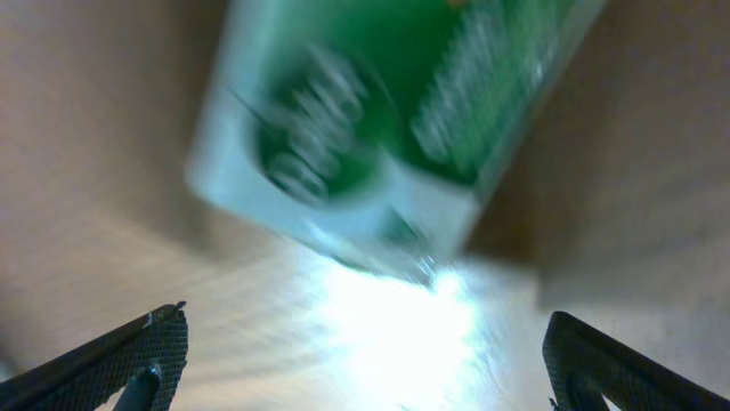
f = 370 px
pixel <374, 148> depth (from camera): 6.6 centimeters.
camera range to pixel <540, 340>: 10.8 centimeters.
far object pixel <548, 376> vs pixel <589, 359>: Pixel <548, 376>.
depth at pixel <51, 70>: 9.7 centimeters.
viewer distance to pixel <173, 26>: 8.9 centimeters.
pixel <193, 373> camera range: 13.0 centimeters.
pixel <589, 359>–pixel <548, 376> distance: 4.3 centimeters.
